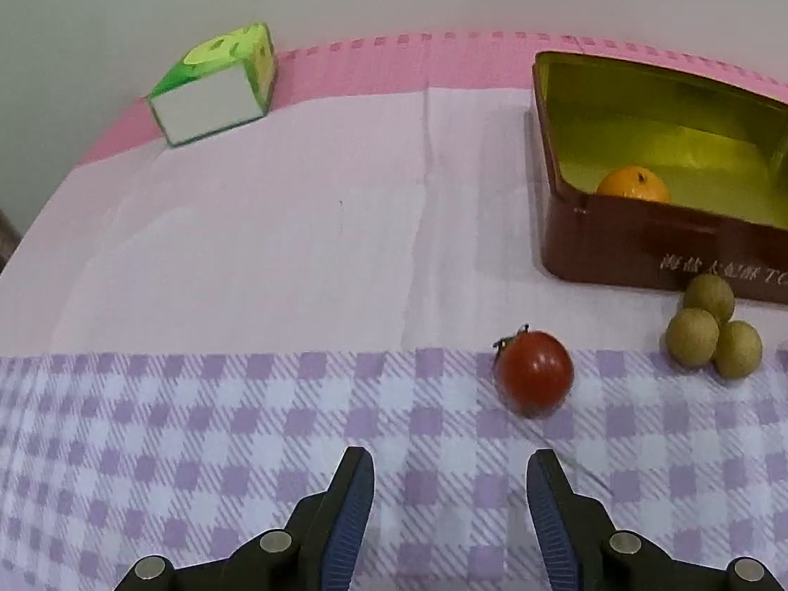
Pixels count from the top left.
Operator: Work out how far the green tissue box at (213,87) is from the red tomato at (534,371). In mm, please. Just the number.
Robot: 340
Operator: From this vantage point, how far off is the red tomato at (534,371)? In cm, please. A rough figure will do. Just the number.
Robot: 15
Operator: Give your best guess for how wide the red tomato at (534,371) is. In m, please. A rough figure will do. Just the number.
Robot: 0.03
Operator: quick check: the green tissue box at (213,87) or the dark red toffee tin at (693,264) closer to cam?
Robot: dark red toffee tin
